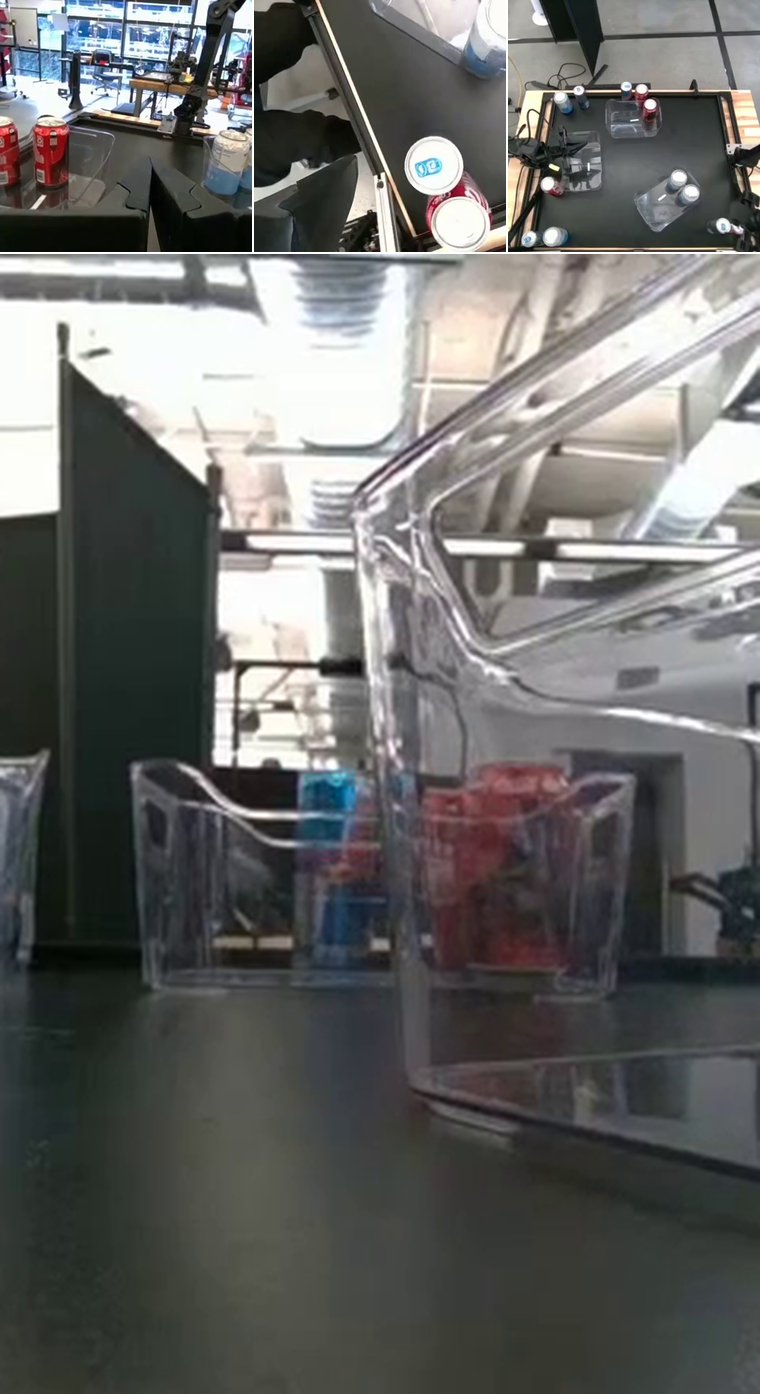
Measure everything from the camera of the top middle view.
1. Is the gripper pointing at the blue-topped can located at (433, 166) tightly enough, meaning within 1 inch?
no
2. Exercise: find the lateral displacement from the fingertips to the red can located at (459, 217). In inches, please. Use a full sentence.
The horizontal offset in the image from the tool tip to the red can located at (459, 217) is 1.3 inches to the right.
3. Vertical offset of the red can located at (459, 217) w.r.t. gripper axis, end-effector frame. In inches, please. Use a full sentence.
Looking through the wrist camera, the vertical separation between the gripper's forward line and the red can located at (459, 217) is 3.7 inches down.
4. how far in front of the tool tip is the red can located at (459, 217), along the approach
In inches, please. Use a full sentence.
In the gripper's forward direction, the gap from the tips to the red can located at (459, 217) measures 2.7 inches.
